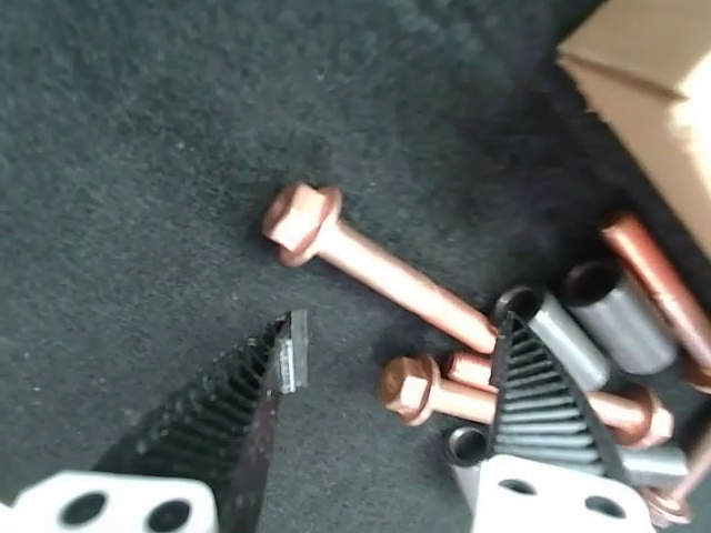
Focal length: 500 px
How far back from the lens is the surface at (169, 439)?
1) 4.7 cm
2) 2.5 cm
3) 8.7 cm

3

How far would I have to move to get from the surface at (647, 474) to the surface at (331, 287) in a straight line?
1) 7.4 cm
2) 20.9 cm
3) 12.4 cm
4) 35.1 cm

3

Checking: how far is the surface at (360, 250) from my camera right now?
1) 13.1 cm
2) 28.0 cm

1

